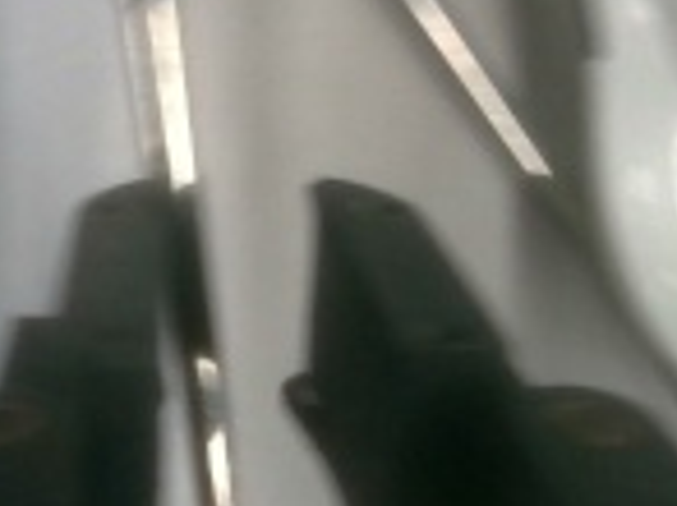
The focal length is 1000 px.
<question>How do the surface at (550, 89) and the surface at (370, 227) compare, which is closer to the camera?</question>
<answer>the surface at (370, 227)</answer>
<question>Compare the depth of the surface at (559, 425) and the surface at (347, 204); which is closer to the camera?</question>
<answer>the surface at (559, 425)</answer>
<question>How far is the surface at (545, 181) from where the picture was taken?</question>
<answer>18.4cm</answer>
